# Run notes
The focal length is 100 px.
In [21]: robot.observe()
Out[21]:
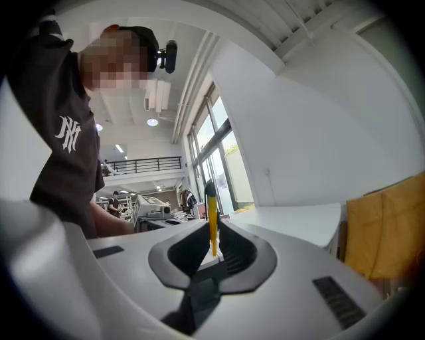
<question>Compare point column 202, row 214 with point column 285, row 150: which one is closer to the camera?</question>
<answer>point column 285, row 150</answer>
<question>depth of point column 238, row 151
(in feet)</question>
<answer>7.9</answer>
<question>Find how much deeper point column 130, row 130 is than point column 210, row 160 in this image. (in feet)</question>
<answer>6.1</answer>
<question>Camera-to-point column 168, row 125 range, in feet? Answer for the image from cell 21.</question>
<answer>20.5</answer>
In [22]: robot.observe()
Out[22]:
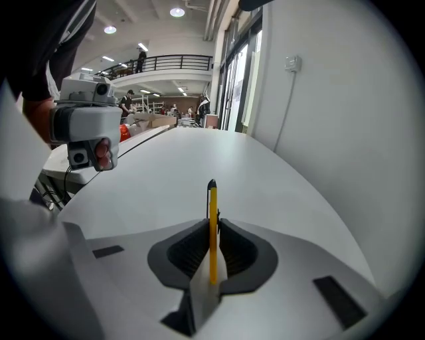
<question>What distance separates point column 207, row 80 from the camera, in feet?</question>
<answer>13.3</answer>
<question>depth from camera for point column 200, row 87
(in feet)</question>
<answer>15.4</answer>
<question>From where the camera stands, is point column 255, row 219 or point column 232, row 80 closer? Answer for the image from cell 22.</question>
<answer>point column 255, row 219</answer>
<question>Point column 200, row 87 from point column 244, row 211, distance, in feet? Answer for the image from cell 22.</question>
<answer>21.6</answer>
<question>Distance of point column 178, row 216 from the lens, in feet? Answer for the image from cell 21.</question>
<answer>13.3</answer>
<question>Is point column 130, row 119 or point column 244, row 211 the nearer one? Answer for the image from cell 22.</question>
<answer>point column 244, row 211</answer>
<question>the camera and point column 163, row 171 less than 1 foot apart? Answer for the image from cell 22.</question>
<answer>yes</answer>
